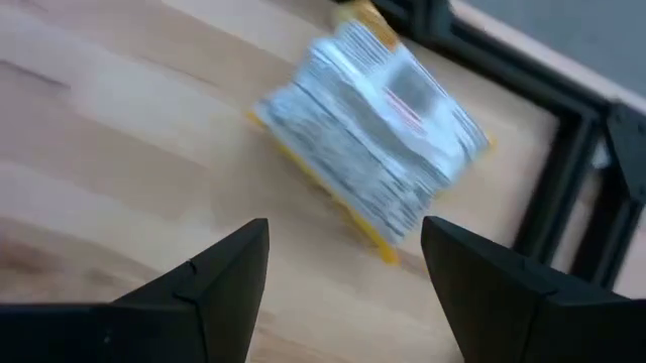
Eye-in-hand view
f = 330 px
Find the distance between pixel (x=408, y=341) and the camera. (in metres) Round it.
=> Around 0.24 m.
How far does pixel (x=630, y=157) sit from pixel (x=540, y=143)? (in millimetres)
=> They're about 61 mm apart.
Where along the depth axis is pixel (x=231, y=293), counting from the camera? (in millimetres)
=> I'd say 72 mm.
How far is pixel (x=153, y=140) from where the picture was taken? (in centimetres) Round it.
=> It's about 21 cm away.
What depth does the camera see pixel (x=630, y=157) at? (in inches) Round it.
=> The depth is 9 in.
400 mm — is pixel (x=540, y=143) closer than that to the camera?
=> yes
